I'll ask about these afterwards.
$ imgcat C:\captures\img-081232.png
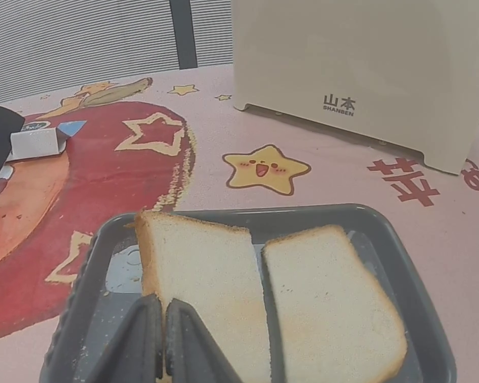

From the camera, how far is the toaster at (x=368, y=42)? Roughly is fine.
18 centimetres
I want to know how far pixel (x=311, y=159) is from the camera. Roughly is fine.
21 centimetres
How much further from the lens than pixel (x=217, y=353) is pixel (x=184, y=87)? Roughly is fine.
28 centimetres
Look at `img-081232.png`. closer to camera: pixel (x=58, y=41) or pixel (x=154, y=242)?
pixel (x=154, y=242)
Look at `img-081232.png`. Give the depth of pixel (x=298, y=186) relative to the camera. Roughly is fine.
19 centimetres
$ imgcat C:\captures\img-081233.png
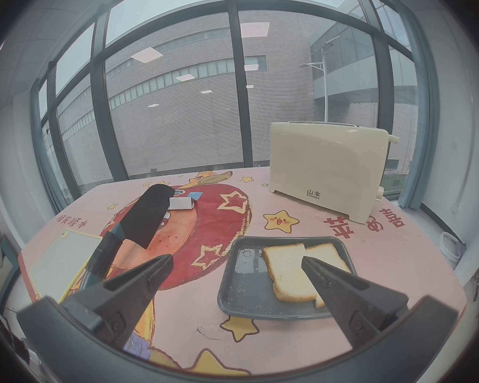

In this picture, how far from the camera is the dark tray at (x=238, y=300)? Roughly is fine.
13 centimetres
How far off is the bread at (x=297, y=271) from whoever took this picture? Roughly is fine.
14 centimetres
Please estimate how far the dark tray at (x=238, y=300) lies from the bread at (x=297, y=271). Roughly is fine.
7 centimetres
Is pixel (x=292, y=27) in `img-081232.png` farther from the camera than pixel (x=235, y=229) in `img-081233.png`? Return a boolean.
false
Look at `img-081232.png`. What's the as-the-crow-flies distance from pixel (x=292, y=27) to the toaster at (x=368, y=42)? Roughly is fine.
6 centimetres
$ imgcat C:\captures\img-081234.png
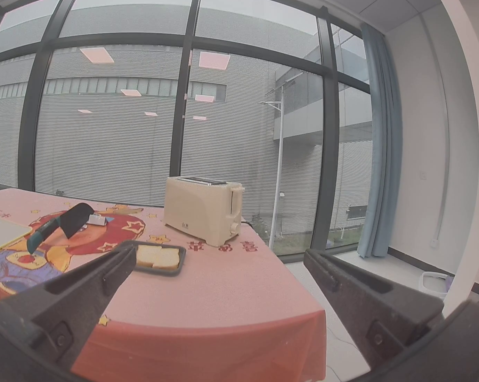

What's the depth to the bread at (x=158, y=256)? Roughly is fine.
36 centimetres
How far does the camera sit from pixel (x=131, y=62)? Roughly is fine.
113 centimetres
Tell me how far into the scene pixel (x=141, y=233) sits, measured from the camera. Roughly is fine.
48 centimetres
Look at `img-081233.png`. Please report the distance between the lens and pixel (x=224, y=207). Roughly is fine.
30 centimetres
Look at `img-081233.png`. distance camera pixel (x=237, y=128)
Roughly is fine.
110 centimetres
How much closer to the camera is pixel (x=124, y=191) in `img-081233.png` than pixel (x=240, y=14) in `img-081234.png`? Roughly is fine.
79 centimetres
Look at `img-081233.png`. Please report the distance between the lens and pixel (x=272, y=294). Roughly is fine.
13 centimetres
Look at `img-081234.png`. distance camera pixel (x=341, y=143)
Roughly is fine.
167 centimetres
